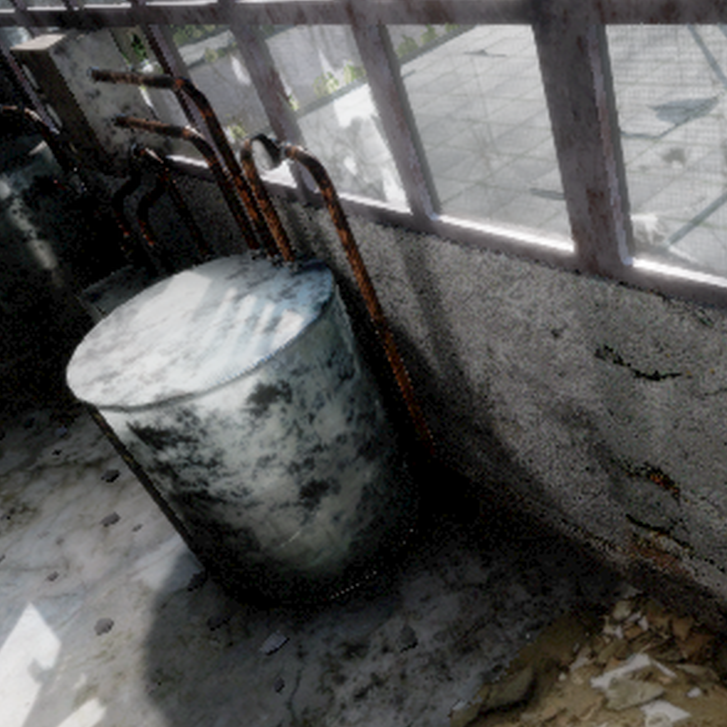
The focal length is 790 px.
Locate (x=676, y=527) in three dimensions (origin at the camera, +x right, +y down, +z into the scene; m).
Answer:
(1.93, 1.01, 4.54)

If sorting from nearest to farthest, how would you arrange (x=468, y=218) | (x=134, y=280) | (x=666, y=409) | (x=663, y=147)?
(x=666, y=409) → (x=468, y=218) → (x=134, y=280) → (x=663, y=147)

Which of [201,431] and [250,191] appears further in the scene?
[250,191]

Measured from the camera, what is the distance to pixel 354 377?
19.7ft

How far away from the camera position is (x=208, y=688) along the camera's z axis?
6075 millimetres

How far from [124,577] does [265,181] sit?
3762mm

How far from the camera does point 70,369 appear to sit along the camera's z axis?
243 inches

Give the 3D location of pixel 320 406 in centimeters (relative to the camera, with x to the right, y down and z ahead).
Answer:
(-27, 33, 573)

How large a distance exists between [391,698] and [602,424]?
2.48 m

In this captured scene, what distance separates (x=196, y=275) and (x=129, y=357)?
1.11 m

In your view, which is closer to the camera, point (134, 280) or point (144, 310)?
point (144, 310)

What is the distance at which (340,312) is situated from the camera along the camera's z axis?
5.95 m

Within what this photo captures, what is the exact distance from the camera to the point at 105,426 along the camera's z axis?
5803mm

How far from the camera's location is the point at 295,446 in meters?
5.69

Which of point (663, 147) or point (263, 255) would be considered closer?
point (263, 255)

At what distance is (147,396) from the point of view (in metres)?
5.46

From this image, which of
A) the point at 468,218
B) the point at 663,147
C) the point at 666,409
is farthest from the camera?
the point at 663,147

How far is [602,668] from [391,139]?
11.7 ft

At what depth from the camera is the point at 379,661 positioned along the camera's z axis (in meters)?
5.68

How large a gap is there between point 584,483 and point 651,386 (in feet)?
4.20

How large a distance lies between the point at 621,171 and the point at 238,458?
321 centimetres

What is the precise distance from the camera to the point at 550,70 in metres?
3.54

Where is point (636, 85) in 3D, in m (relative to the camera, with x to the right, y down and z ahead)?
(4.86, -4.84, 14.00)
